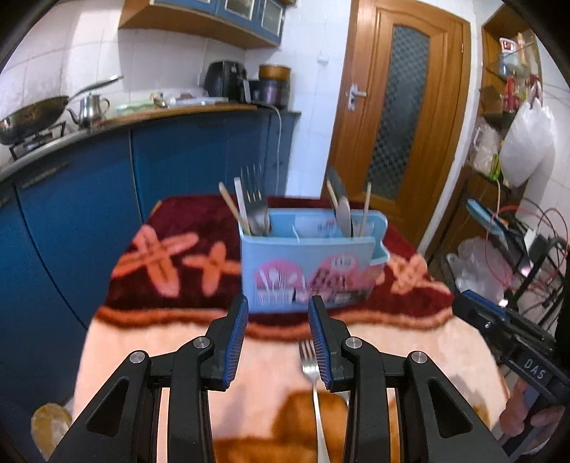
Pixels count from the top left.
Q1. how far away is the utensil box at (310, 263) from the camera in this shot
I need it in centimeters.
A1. roughly 23.0 cm

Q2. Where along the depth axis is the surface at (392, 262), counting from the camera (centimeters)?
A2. roughly 37.7 cm

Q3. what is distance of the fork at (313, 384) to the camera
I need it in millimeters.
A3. roughly 190 mm

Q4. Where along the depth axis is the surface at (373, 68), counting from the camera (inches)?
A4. roughly 37.3 in

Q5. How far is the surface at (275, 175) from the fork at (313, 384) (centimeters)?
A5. roughly 144.0 cm

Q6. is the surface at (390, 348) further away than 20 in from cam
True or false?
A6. false

